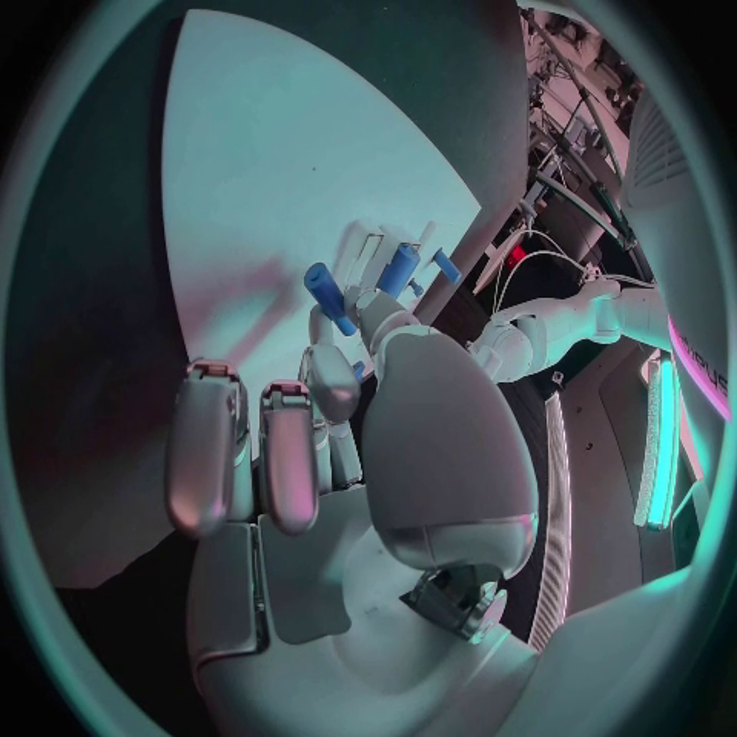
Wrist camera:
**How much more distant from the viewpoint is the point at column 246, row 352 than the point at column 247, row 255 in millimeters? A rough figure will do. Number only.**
49

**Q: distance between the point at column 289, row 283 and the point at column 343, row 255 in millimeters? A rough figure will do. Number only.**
44

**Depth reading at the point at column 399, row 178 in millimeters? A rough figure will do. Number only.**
123

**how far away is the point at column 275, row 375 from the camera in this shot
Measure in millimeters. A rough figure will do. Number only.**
190

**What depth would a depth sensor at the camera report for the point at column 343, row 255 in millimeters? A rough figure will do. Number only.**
144

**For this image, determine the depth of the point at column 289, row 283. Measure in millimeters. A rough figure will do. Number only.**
126

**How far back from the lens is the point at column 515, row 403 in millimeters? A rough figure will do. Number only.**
1876

